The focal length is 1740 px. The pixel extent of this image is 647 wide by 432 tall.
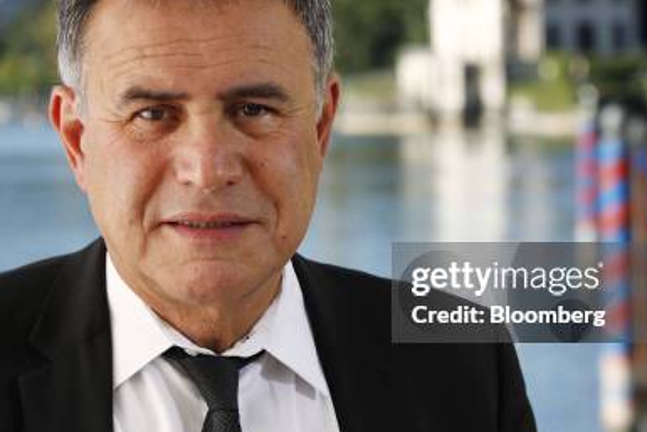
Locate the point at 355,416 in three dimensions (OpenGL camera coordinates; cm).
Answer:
(2, -12, -108)

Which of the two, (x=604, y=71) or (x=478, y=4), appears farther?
(x=478, y=4)

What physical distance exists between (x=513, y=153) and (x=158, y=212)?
2899cm

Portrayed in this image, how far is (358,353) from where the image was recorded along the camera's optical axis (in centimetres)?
112

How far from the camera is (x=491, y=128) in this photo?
37553 mm

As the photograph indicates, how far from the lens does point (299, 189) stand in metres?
1.02

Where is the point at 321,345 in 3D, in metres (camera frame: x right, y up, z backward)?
(0.00, -0.08, -1.11)

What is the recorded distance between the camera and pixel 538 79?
3945cm

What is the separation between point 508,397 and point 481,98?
3833 centimetres

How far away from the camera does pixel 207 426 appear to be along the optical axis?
3.37ft

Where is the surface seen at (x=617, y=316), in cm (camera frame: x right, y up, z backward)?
(91, -31, -544)

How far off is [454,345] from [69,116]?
29 centimetres

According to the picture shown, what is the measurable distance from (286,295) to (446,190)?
69.7 feet

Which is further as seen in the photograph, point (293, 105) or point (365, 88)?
point (365, 88)

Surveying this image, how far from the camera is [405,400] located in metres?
1.10

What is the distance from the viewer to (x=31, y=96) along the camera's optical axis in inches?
2225

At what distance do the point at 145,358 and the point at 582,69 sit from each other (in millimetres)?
34393

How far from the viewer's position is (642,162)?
278 inches

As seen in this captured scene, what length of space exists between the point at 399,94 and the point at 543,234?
24955mm

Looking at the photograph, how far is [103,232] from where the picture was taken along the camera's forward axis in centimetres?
104

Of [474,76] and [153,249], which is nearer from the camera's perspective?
[153,249]

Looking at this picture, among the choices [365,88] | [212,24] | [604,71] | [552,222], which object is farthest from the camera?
[365,88]

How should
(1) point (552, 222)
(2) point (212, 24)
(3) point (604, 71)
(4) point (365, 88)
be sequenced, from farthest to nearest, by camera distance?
(4) point (365, 88) → (3) point (604, 71) → (1) point (552, 222) → (2) point (212, 24)
